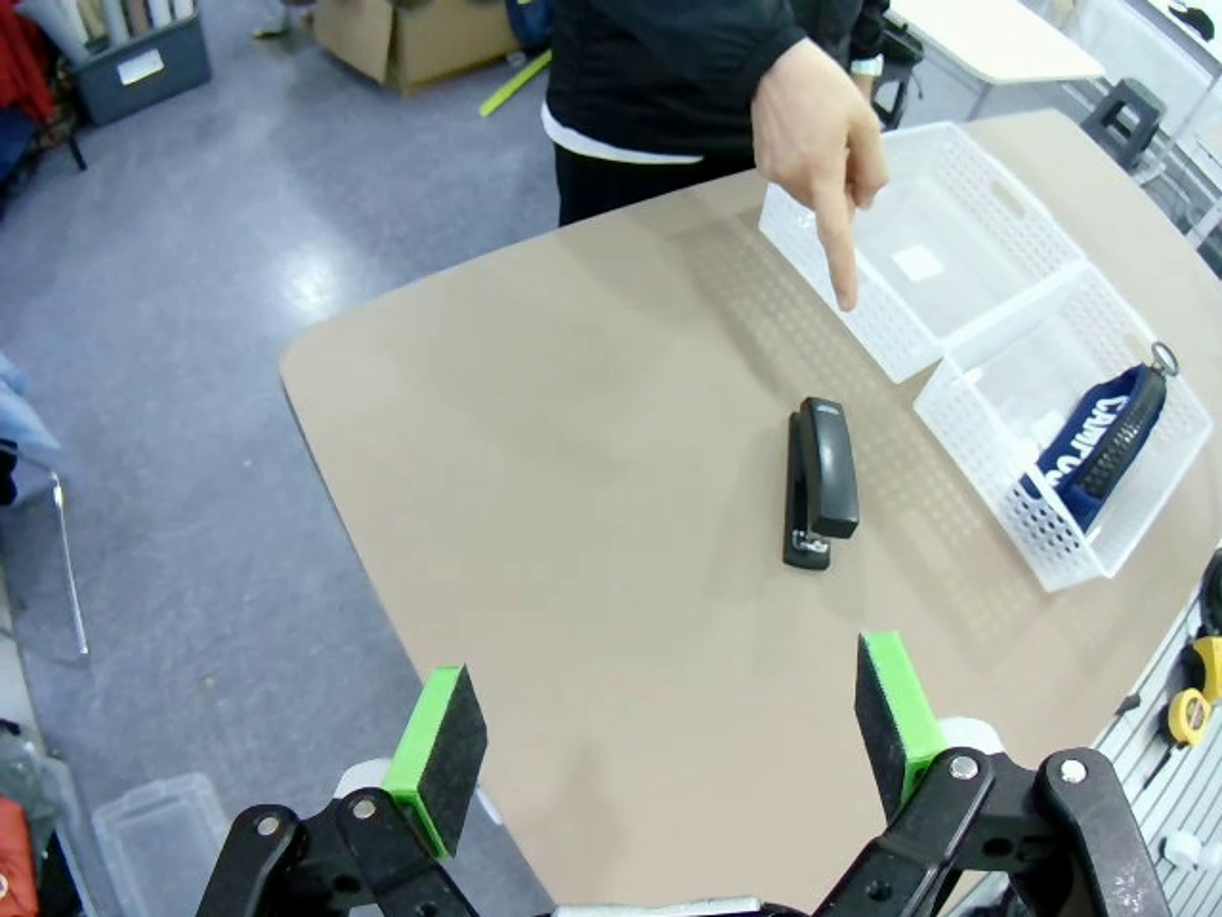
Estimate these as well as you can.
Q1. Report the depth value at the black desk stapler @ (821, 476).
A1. About 42.9 centimeters.

